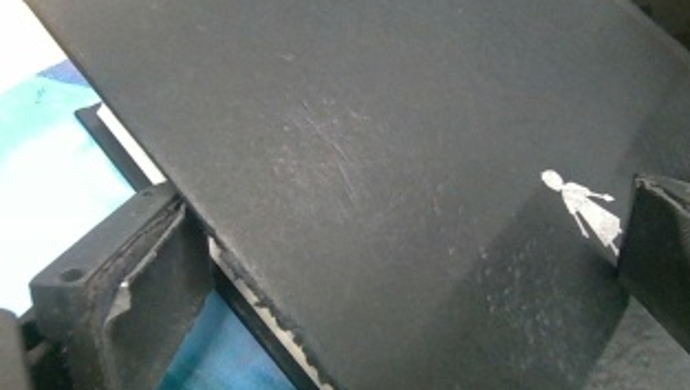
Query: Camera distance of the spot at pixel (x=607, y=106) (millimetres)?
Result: 112 mm
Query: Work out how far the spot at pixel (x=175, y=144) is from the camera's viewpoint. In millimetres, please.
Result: 87 mm
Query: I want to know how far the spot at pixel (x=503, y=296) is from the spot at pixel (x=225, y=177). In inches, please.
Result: 2.1 in
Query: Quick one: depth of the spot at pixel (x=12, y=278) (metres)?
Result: 0.104 m
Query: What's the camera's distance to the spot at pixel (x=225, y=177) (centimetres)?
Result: 8.6 cm
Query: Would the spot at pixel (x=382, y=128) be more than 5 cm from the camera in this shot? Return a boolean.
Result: true
